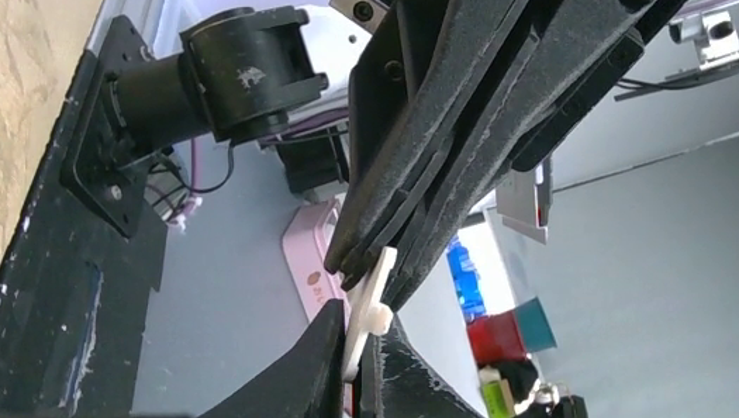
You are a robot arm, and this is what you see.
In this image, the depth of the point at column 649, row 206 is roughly 3.233 m.
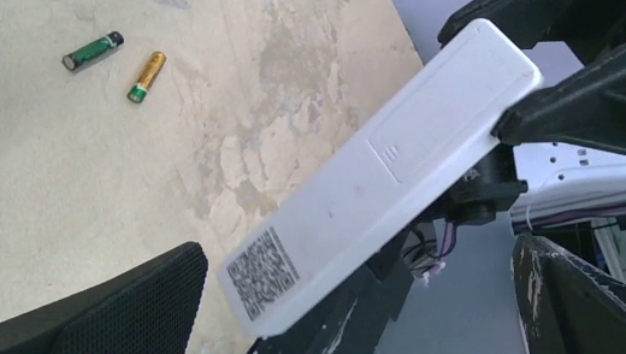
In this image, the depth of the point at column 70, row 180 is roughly 0.338 m.
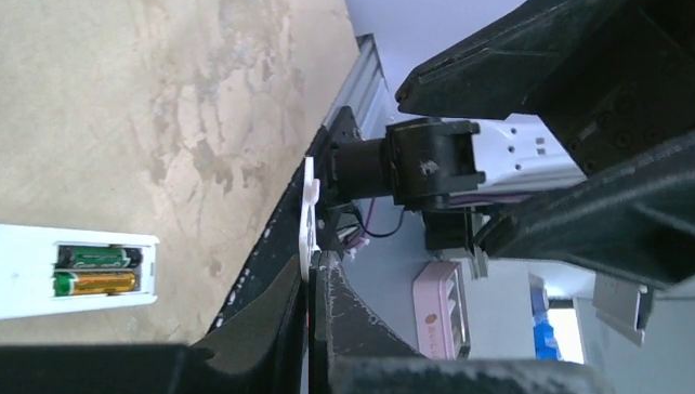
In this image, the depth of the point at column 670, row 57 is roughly 0.150 m.
